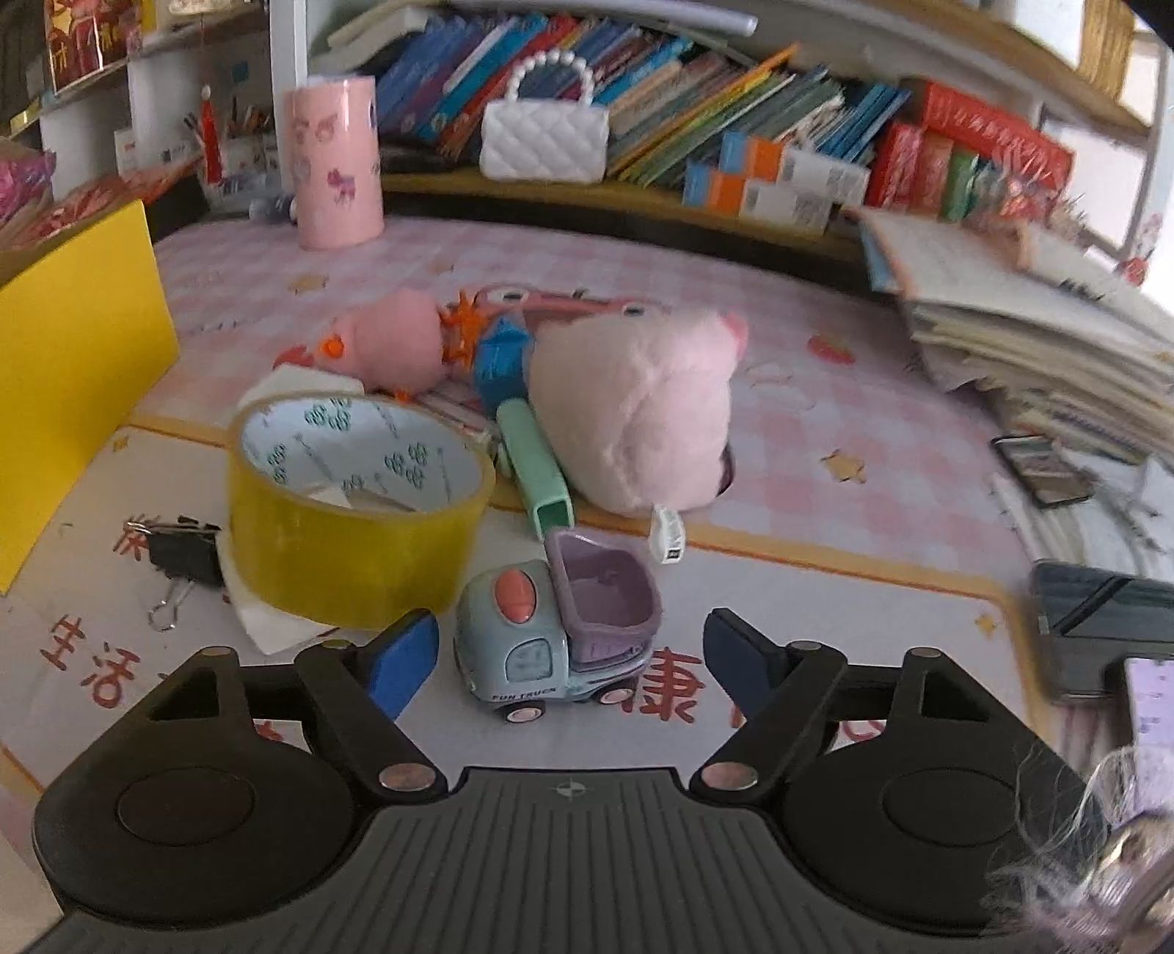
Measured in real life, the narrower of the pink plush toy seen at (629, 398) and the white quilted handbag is the pink plush toy.
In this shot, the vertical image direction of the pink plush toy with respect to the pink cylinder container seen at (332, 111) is down.
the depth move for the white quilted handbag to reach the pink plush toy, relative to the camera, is closer
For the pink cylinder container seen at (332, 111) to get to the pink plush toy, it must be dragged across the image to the right.
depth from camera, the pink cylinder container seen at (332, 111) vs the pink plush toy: farther
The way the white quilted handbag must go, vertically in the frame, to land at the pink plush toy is down.
